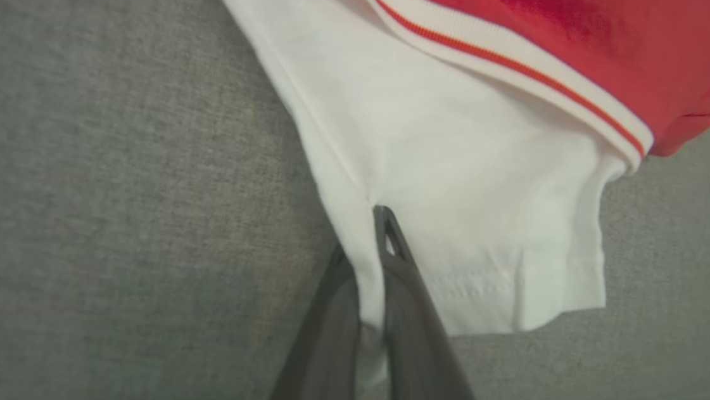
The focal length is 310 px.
What's the camera depth reading for the white cloth at pixel 465,170? I need it in inches. approx. 4.0 inches
Which one is less deep in the scene, the spot at 46,62 or the spot at 561,395? the spot at 46,62
Can you tell how far the spot at 287,38 is from the camera? I need it in inches. approx. 3.4 inches
Can you tell how far the spot at 299,19 is from the camera? I need it in inches. approx. 3.4 inches
